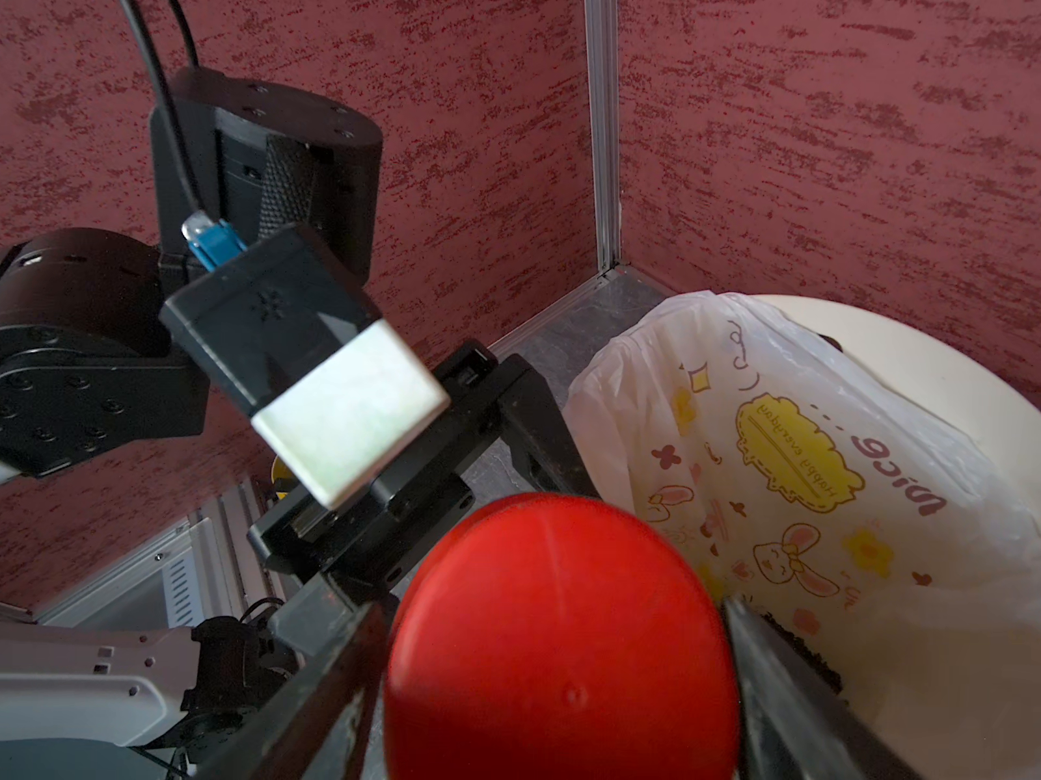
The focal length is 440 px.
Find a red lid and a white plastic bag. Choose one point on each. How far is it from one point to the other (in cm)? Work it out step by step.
Red lid: pixel (560, 662), depth ~ 7.1 cm
White plastic bag: pixel (829, 505), depth ~ 35.5 cm
Offset across the image ~ 23.3 cm
Depth offset = 35.5 - 7.1 = 28.4 cm
Straight-line distance = sqrt(offset across the image**2 + depth offset**2) = sqrt(23.3**2 + 28.4**2) = 36.7 cm
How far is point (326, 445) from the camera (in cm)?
8.7
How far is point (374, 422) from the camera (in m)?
0.091
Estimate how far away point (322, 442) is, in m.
0.087
